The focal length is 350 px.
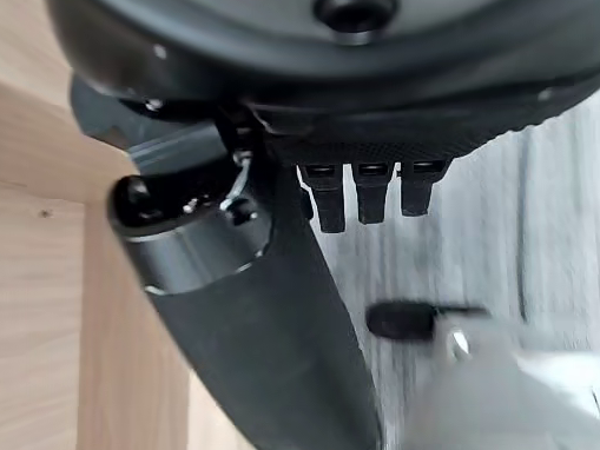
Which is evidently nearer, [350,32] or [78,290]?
[350,32]

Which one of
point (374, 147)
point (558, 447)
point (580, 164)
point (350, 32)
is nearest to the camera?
point (350, 32)

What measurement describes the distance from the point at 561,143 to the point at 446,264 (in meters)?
0.257

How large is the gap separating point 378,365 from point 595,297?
34.2 cm

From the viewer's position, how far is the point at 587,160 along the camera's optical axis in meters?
0.524

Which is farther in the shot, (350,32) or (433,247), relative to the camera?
(433,247)

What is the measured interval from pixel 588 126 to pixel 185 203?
670mm

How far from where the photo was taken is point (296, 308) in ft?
0.247

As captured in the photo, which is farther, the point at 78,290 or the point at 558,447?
the point at 78,290

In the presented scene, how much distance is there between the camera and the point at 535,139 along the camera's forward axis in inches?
21.64

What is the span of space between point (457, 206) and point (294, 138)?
0.565 metres

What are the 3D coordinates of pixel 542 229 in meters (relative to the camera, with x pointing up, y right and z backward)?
(-0.006, 0.376, -0.530)

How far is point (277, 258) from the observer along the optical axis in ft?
0.228

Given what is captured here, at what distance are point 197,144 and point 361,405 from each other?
3.15 inches

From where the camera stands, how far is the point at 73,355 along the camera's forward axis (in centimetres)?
61.7

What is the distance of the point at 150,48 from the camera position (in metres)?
0.050

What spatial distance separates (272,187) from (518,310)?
1.919 feet

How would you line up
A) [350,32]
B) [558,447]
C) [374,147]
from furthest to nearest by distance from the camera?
[558,447] > [374,147] > [350,32]

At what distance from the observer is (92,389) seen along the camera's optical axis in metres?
0.590

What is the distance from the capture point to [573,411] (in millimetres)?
132

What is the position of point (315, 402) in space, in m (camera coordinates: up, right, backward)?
(-0.044, 0.004, -0.085)

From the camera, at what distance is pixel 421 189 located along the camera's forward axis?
0.127m

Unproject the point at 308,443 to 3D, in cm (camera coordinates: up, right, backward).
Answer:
(-5.8, 0.2, -9.2)
